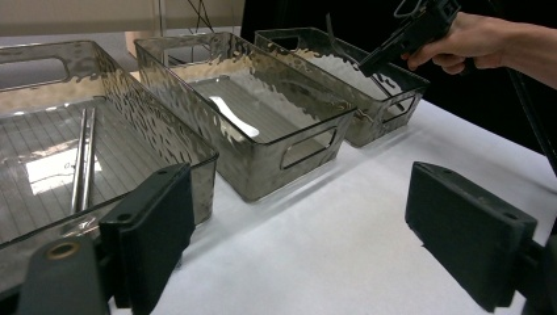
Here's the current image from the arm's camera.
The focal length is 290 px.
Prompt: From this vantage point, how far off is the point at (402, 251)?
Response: around 277 millimeters

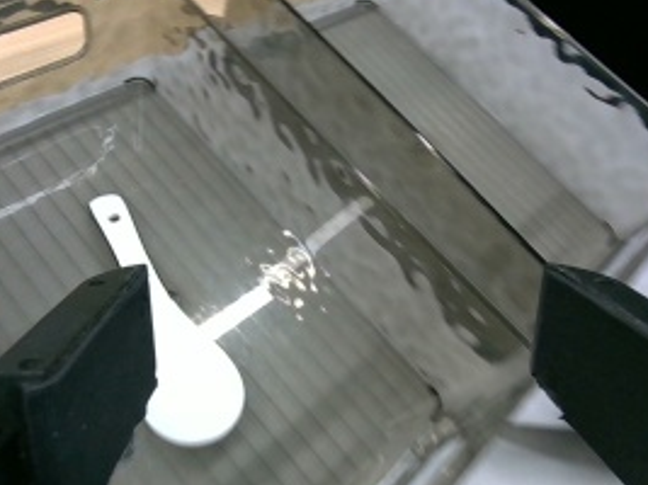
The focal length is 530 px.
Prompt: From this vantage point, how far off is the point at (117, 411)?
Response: around 82 millimeters

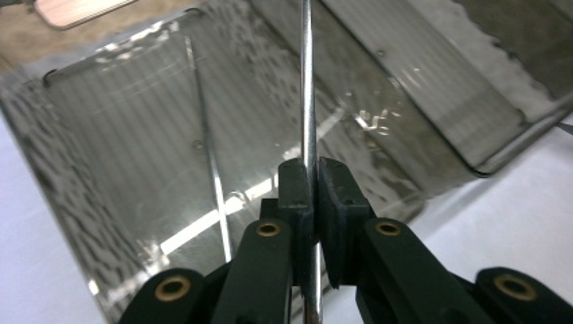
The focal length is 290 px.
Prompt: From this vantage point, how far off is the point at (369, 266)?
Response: around 66 millimeters

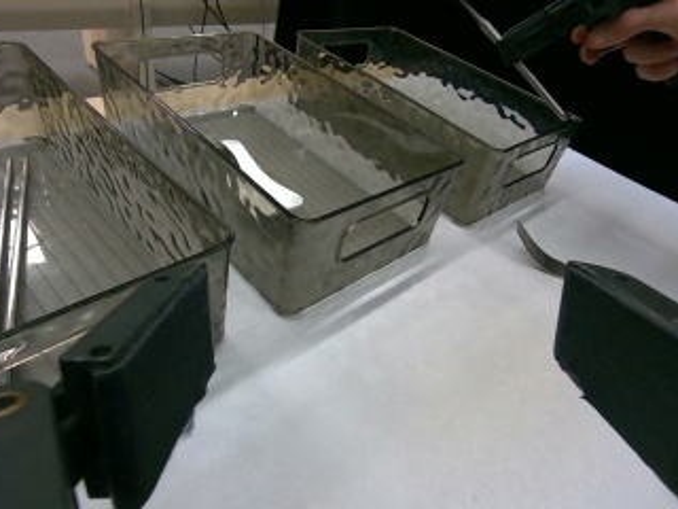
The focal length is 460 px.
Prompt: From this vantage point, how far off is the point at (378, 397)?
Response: around 255 millimeters

